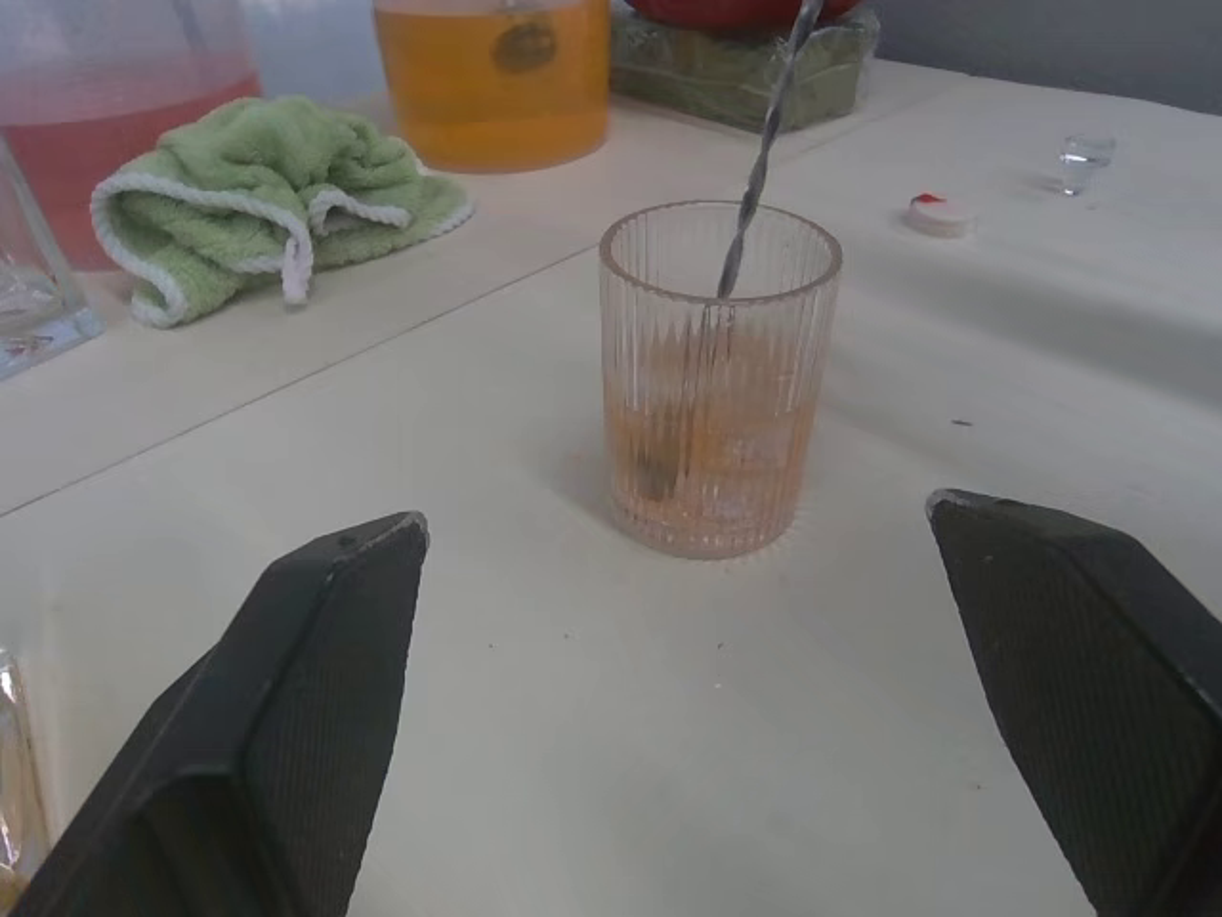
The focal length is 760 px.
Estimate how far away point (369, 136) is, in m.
0.427
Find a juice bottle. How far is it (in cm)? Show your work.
Pixel: (499, 81)
Opposite edges: (388, 85), (608, 85)
Apparent size = 608 - 388 = 220 px
True size ≈ 15.5 cm
Depth = focal length * true size / apparent size = 760 * 15.5 / 220 = 53.5 cm
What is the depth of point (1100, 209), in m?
0.454
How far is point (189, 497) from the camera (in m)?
0.277
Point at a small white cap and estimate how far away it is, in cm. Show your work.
Pixel: (940, 218)
Opposite edges: (909, 207), (970, 228)
Apparent size = sqrt((970 - 909)^2 + (228 - 207)^2) = 65 px
True size ≈ 3.7 cm
Depth = focal length * true size / apparent size = 760 * 3.7 / 65 = 43.3 cm
